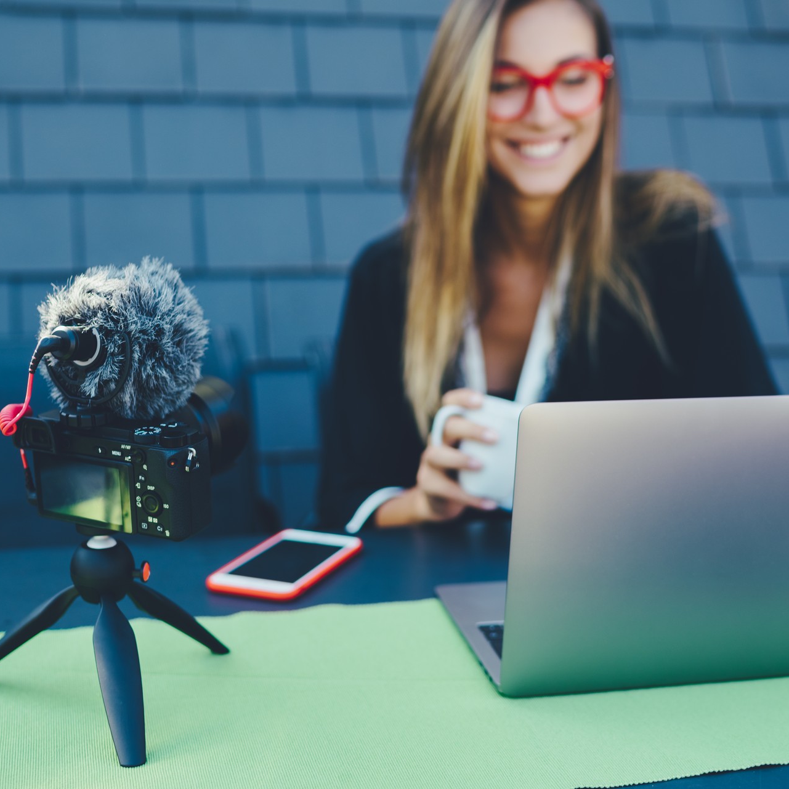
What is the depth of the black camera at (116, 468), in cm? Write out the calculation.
Opposite edges: (13, 440), (245, 440)
Real size across the view ≈ 16.6 cm
Size in pixels = 245 − 13 = 232 px
Focal length ≈ 880 px
Distance from the camera = focal length × real size / size in pixels = 880 × 16.6 / 232 = 63.0 cm
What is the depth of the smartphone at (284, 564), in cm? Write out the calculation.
Opposite edges: (206, 585), (362, 543)
Real size across the view ≈ 18.2 cm
Size in pixels = √((362 − 206)² + (585 − 543)²) = 162 px
Distance from the camera = focal length × real size / size in pixels = 880 × 18.2 / 162 = 98.9 cm
